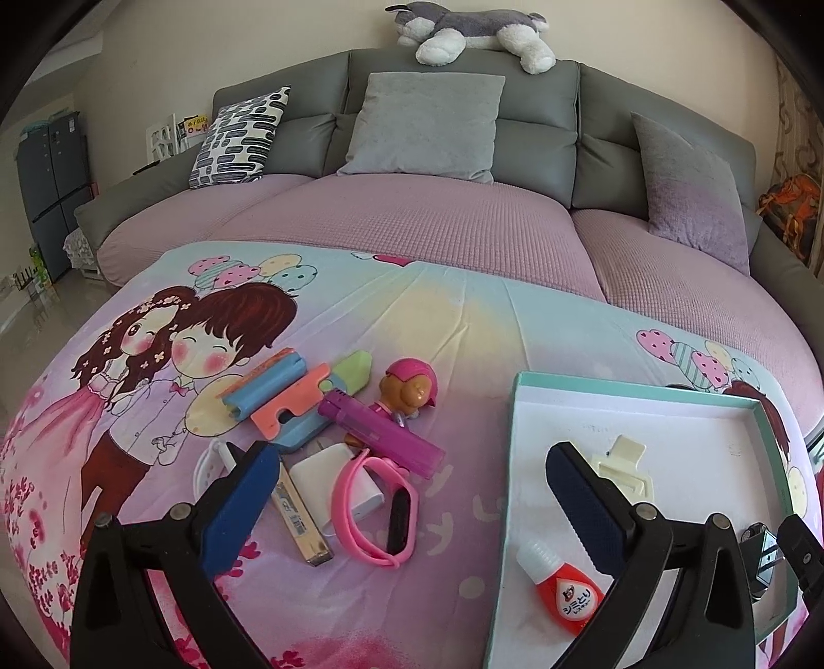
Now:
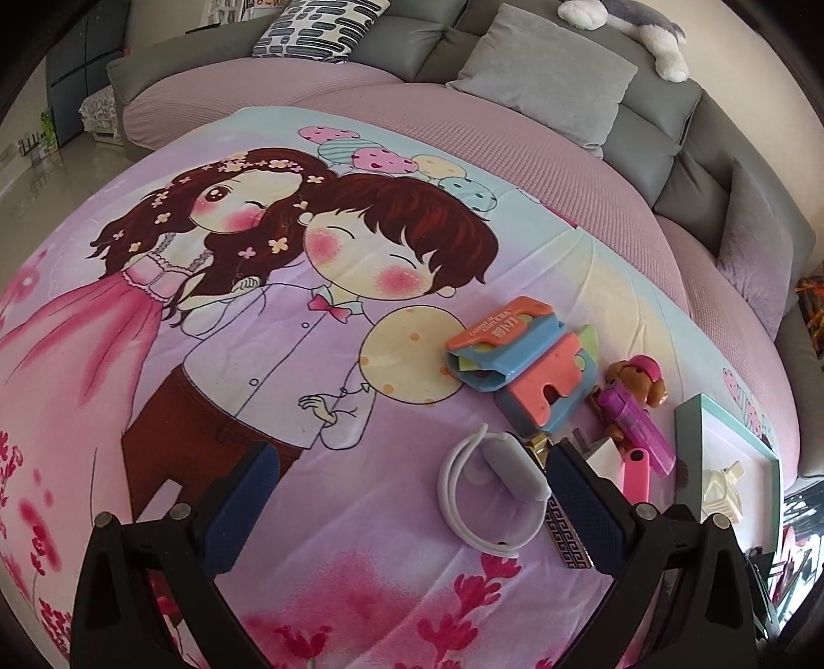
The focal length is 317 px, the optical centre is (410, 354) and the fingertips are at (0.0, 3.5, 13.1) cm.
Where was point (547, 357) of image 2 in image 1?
[289, 388]
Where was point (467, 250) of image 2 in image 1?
[267, 326]
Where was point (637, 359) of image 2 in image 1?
[396, 365]
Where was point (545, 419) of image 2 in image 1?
[274, 434]
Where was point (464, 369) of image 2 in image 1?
[231, 410]
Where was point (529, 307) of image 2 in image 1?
[278, 355]
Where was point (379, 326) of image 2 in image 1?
[200, 394]
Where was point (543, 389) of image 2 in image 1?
[278, 412]
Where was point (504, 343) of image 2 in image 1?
[243, 385]
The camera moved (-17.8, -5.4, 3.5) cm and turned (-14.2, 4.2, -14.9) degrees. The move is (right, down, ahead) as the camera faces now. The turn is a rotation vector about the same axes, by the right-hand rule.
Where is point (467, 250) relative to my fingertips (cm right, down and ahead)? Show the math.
Same point in image 1: (267, 326)
Lens distortion: too large to triangulate
Depth by eye: about 21.8 cm
Right of the camera: about 4.1 cm
Down from the camera: about -7.5 cm
Offset = (right, down, depth) - fingertips = (4.1, -7.5, 21.8) - (0.0, 3.5, 13.1) = (4.1, -11.0, 8.7) cm
Would closing now pinch that exact spot? no
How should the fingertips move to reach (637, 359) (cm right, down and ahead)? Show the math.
Same point in image 1: (396, 365)
Lens distortion: too large to triangulate
Depth by eye: about 17.6 cm
Right of the camera: about 15.5 cm
Down from the camera: about 0.3 cm
Offset = (right, down, depth) - fingertips = (15.5, 0.3, 17.6) - (0.0, 3.5, 13.1) = (15.5, -3.2, 4.5) cm
Would closing now pinch that exact spot? no
